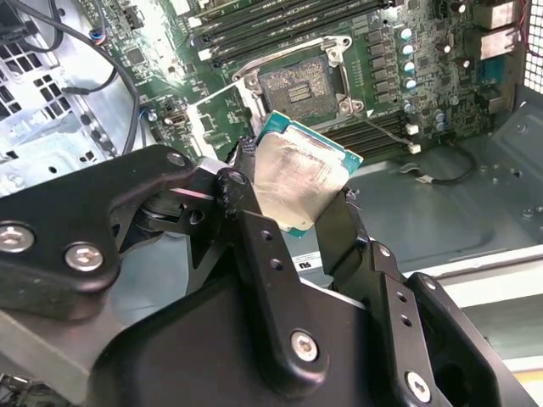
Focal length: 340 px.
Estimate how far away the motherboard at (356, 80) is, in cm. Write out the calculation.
True size ≈ 30.9 cm
Opposite edges: (135, 80), (510, 80)
Size in the image = 510 − 135 = 375 px
Distance = focal length × true size / size in the image = 340 × 30.9 / 375 = 28.0 cm
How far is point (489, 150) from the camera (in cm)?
26.9
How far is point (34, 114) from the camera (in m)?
0.27
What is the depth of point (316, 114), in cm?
30.2
